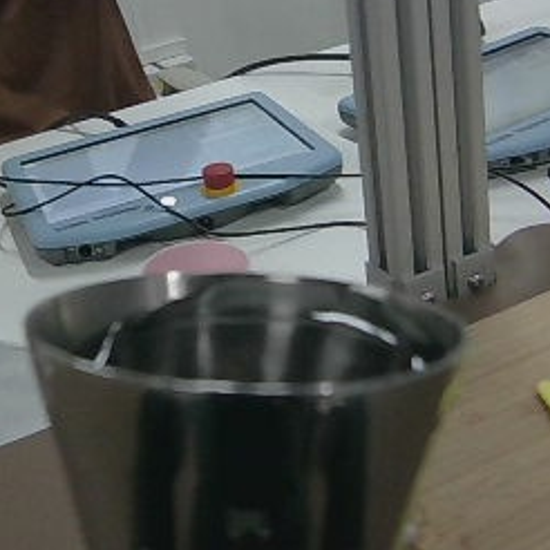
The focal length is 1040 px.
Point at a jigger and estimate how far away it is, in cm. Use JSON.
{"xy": [244, 416], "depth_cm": 9.2}
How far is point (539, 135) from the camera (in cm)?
94.2
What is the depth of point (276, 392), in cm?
9.1
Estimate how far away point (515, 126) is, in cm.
96.8
